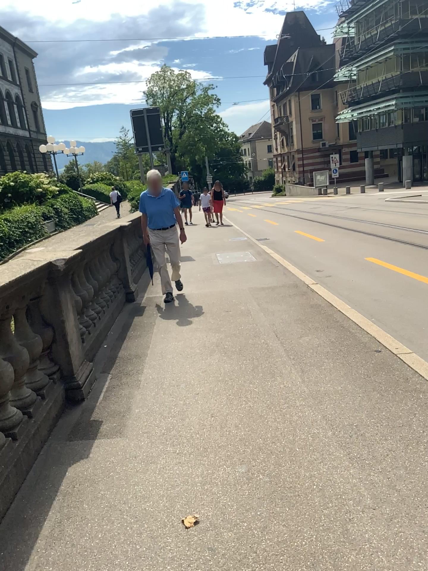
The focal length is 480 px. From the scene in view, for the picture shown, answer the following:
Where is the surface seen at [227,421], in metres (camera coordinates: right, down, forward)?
(0.09, 0.89, 2.96)

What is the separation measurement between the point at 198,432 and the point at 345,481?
0.92 meters

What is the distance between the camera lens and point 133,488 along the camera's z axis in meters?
2.35

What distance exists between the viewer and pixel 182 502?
222 cm

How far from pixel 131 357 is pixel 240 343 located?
989 mm

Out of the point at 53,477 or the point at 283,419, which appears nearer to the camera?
the point at 53,477

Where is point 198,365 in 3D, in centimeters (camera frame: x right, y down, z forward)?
(-12, 71, 390)

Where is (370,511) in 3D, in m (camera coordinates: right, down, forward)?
(0.69, 1.01, 2.08)

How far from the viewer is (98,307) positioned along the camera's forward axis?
4.90m

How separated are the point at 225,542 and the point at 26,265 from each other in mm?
1889

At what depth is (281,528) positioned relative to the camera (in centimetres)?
202

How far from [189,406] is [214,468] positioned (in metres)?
0.76

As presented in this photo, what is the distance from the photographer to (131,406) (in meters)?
3.27

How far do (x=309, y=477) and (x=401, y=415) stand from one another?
84 cm

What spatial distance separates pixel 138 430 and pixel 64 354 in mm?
908

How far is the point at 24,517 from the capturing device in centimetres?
219

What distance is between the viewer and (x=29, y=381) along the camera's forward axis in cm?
288

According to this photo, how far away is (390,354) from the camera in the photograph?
374cm

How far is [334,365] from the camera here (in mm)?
3680
